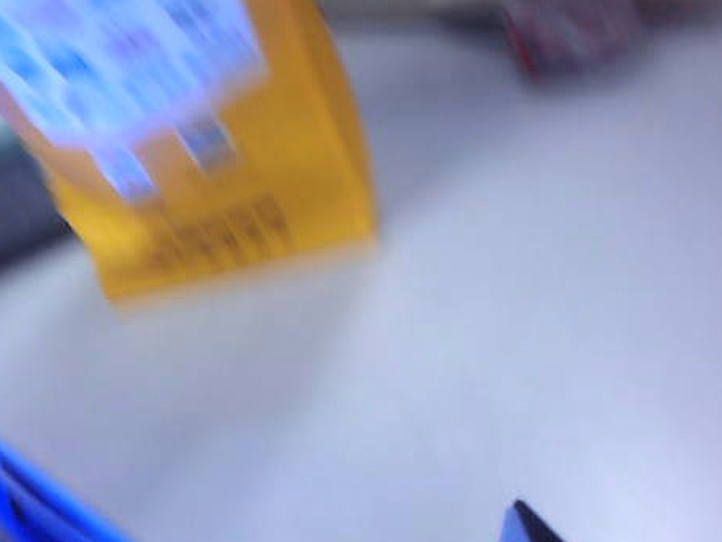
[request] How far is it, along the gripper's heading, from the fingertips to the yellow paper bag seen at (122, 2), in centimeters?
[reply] 22.0 centimeters more.
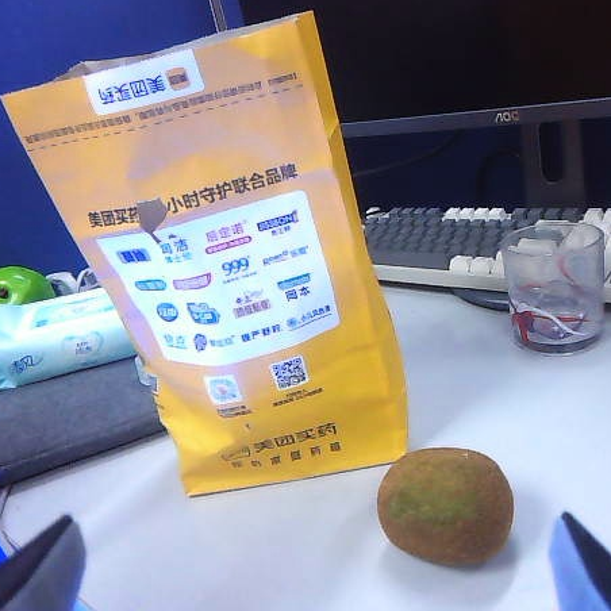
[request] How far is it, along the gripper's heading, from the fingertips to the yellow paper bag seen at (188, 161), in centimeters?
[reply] 22.9 centimeters more.
